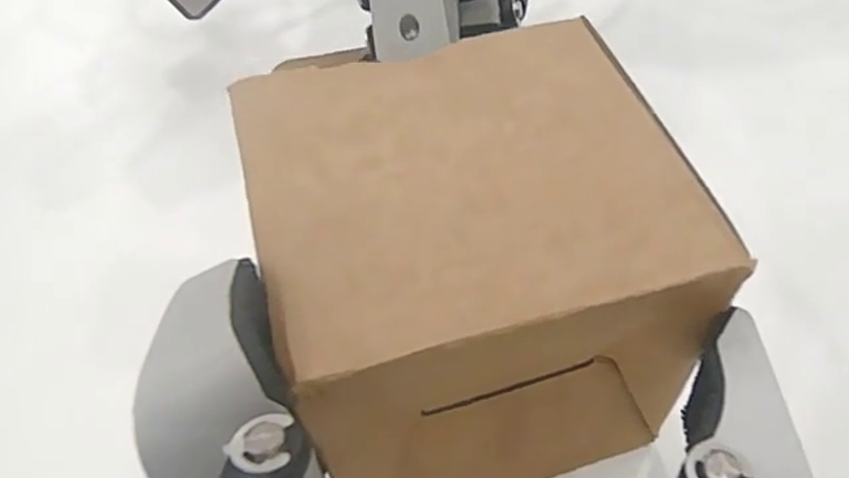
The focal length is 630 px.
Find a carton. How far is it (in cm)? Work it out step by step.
Position in the image: (457, 200)
Edges: (270, 320), (700, 177)
Apparent size = √((700 - 270)² + (320 - 177)²) = 453 px
True size ≈ 8.1 cm
Distance from the camera = focal length × true size / apparent size = 630 × 8.1 / 453 = 11.3 cm
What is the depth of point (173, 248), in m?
0.212
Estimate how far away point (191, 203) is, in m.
0.224
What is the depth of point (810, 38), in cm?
28.4
